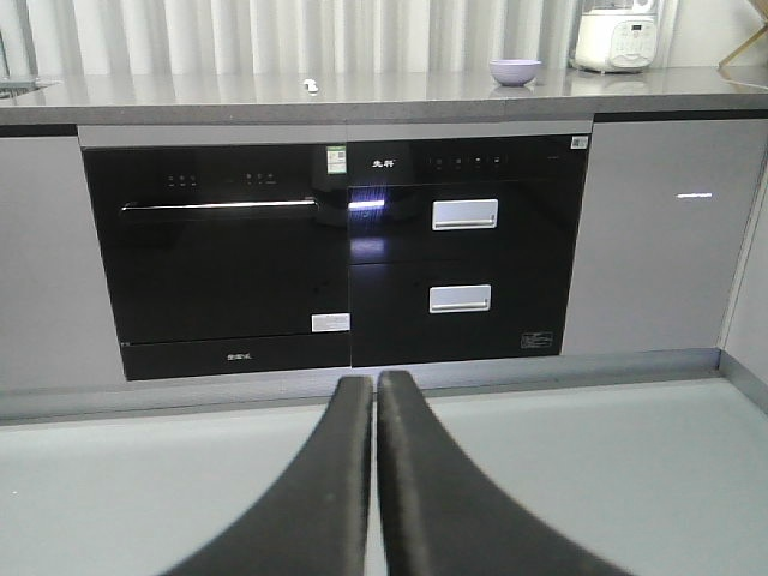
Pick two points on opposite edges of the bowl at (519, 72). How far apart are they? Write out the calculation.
Physical size ~ 11.0 cm
Edges: (491, 72), (535, 72)
Size in pixels = 535 - 491 = 44 px
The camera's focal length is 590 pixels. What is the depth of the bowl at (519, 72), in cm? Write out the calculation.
Depth = focal length * physical size / size in pixels = 590 * 11.0 / 44 = 147.5 cm
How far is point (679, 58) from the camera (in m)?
1.993
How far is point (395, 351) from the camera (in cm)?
162.0
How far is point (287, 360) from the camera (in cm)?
159.4
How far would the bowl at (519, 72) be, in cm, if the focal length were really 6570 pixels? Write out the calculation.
Depth = focal length * physical size / size in pixels = 6570 * 11.0 / 44 = 1642.5 cm
